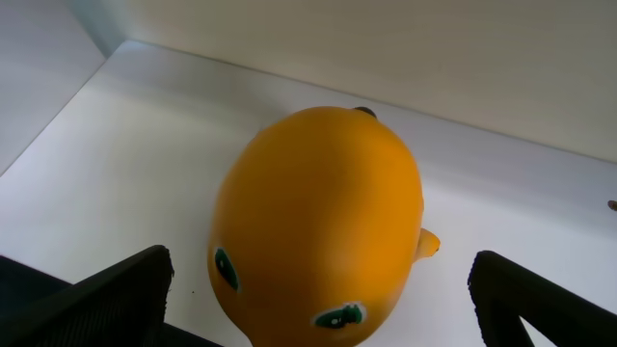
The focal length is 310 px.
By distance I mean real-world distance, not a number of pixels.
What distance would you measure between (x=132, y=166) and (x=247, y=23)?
131mm

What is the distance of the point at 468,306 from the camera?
6.90 inches

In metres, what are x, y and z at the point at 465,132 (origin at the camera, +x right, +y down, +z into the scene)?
(0.120, -0.031, 0.229)

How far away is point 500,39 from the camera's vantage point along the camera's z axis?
170 mm

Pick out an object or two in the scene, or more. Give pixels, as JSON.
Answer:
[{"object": "orange round toy", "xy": [318, 212]}]

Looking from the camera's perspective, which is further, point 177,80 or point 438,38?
point 177,80

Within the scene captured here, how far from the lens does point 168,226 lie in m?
0.202

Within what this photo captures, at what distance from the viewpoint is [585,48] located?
0.525 feet

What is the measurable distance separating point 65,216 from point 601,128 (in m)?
0.353

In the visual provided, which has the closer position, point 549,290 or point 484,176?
point 549,290

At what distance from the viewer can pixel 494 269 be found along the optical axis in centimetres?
8.4

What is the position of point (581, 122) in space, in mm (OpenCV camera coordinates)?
(178, -33, 197)

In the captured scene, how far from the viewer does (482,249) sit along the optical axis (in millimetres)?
190

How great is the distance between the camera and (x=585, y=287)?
178 mm

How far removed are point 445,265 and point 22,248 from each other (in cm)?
26.5

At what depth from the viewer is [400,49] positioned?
19.8 centimetres

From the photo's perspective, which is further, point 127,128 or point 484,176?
point 127,128
